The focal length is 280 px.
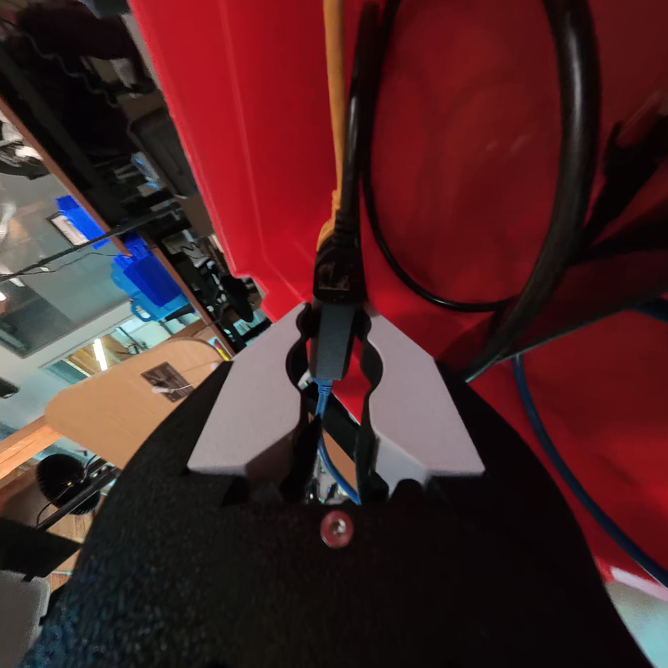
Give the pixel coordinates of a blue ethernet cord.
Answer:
[323,401]

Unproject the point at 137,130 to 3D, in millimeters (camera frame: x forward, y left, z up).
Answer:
(252, 177, 183)

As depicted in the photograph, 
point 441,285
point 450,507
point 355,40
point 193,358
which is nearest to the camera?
point 450,507

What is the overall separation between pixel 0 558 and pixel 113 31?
2094mm

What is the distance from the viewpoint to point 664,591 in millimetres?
129

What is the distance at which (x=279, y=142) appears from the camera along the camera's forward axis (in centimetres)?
13.6

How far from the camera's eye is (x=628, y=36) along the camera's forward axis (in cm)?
8.1

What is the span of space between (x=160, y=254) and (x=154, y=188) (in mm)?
2571

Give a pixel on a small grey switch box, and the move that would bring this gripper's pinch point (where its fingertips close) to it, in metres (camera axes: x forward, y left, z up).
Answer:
(331, 343), offset (-0.023, 0.002, -0.020)

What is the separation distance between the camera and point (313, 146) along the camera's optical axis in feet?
0.490

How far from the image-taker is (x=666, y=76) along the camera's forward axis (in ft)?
0.263

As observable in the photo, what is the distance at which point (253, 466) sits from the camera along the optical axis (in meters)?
0.064

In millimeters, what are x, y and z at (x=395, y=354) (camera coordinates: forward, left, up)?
(98, -21, -7)

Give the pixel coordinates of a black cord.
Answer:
(352, 126)

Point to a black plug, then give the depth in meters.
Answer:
[334,278], 0.122 meters

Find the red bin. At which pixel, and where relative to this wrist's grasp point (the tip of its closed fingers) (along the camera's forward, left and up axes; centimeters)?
[260,144], offset (-2.0, 3.5, 7.4)

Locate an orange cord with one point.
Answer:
[334, 108]

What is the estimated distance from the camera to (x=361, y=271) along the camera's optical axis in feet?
0.407

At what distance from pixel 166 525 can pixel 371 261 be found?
18.2cm

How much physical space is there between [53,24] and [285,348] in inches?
84.04

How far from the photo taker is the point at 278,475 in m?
0.070

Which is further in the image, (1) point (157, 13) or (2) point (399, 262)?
(2) point (399, 262)

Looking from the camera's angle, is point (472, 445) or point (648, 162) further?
point (648, 162)
